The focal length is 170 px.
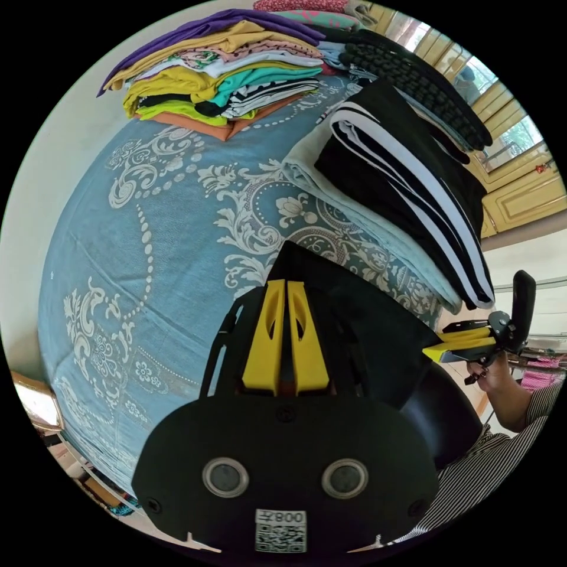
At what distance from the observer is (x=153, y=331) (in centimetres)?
25.1

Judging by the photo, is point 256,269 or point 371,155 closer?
point 371,155

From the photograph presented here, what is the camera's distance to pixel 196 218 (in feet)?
0.87

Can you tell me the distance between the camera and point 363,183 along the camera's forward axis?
0.664 feet

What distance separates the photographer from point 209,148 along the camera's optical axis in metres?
0.27

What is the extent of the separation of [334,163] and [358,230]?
0.14 meters

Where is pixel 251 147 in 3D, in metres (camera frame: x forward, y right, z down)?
(0.276, -0.076, -0.308)

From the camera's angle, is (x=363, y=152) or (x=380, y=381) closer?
(x=363, y=152)

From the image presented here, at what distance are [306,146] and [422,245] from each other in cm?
26.0

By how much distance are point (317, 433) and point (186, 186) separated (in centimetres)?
40.1

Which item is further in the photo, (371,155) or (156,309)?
(156,309)

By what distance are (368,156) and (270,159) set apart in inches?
8.39

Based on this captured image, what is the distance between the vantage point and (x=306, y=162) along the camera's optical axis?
0.21 meters

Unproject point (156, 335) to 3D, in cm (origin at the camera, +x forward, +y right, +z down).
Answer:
(25.1, -24.7, 8.8)

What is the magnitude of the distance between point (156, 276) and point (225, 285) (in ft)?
0.47

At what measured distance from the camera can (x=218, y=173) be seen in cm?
26.9

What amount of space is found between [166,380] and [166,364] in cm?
3.8

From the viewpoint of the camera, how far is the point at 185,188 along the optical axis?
263 millimetres

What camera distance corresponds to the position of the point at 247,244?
0.27 m

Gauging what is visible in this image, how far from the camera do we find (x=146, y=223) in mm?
255

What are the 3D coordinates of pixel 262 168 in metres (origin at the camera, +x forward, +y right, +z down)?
(0.278, -0.047, -0.244)
